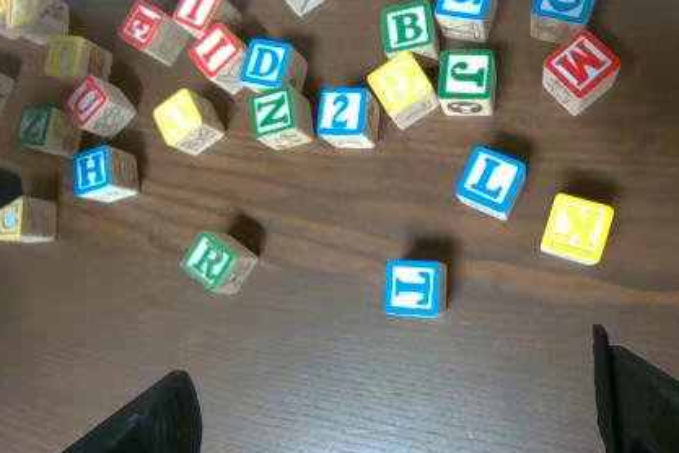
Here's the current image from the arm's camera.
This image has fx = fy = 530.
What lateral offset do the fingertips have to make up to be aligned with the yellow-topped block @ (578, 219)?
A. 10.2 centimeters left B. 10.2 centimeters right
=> B
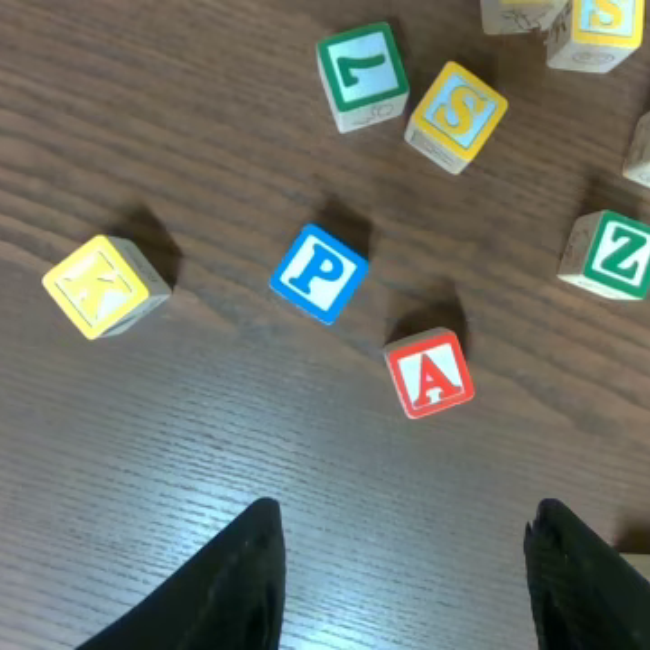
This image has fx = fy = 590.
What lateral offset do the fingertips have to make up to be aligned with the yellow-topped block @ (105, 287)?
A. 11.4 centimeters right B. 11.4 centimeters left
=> B
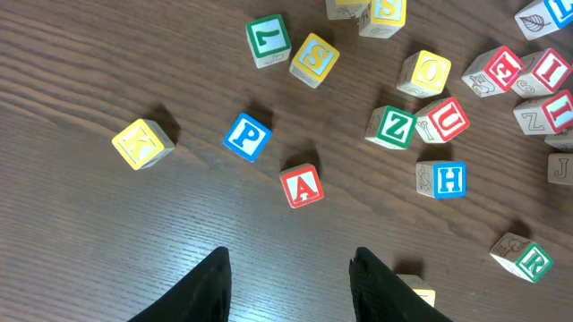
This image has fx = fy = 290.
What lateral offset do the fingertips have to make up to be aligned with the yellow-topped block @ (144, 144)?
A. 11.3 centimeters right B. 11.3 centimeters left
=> B
